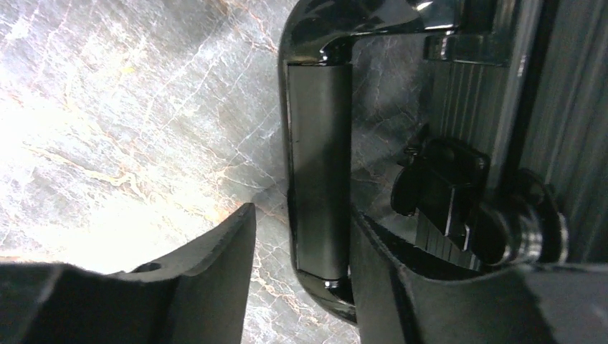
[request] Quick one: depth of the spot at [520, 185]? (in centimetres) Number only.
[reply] 7.8
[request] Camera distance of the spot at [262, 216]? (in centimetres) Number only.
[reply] 15.7
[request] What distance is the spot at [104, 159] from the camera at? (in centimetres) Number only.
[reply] 14.0
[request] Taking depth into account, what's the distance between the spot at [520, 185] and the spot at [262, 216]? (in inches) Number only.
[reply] 4.3
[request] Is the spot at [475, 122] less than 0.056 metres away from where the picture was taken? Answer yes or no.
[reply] No.
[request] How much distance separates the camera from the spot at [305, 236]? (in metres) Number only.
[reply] 0.127
